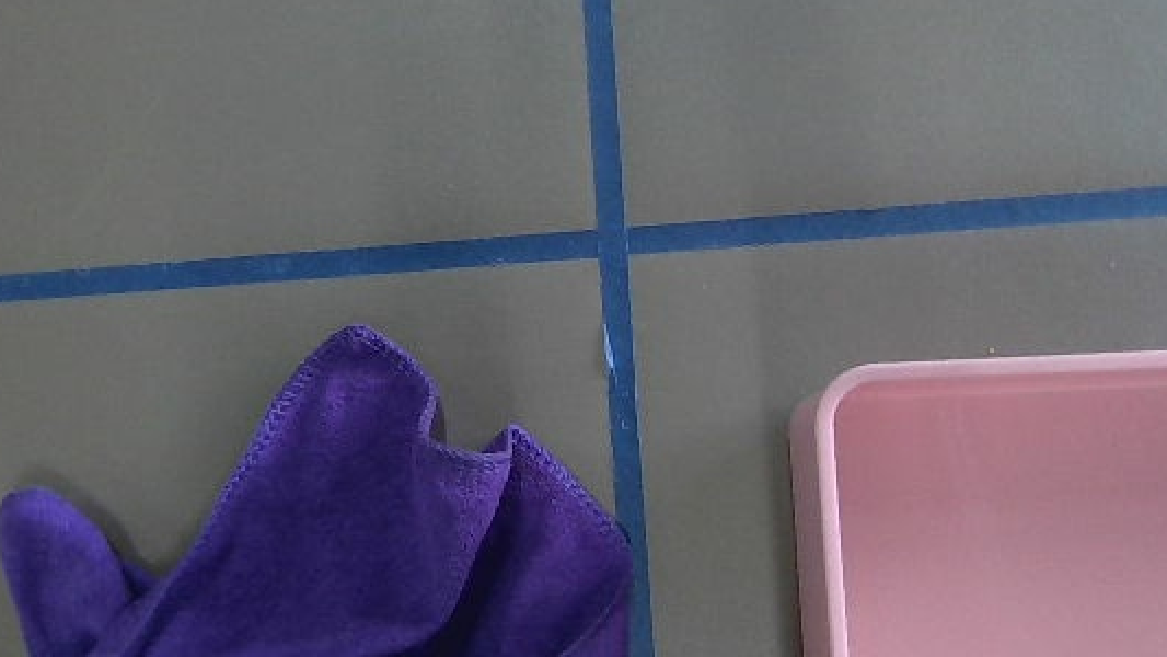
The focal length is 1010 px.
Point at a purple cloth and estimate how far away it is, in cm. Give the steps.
Position in the image: (379, 653)
Endpoints: (14, 591), (627, 586)
Size in pixels = sqrt((627 - 14)^2 + (591 - 586)^2) = 613 px
Actual size ≈ 21.8 cm
Distance from the camera = focal length * actual size / size in pixels = 1010 * 21.8 / 613 = 35.9 cm
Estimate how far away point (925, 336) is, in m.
0.35
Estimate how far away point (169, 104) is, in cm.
37.0
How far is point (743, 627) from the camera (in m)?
0.35
